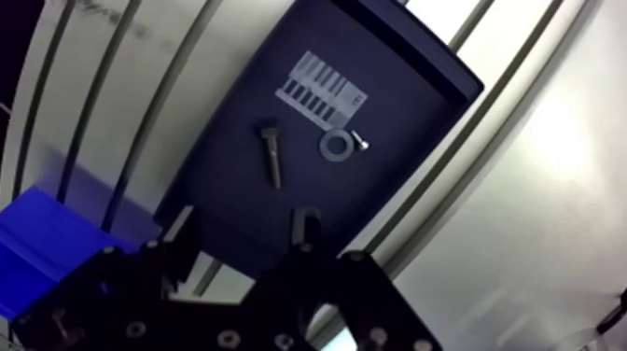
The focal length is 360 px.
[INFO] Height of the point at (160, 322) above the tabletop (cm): 17.0
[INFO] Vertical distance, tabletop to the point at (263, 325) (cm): 16.9
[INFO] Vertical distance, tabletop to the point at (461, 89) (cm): 2.2
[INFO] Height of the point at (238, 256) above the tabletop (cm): 1.9
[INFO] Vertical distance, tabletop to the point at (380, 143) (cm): 0.0
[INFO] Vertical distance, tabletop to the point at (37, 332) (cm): 17.6
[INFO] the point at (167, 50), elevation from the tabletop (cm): 0.0
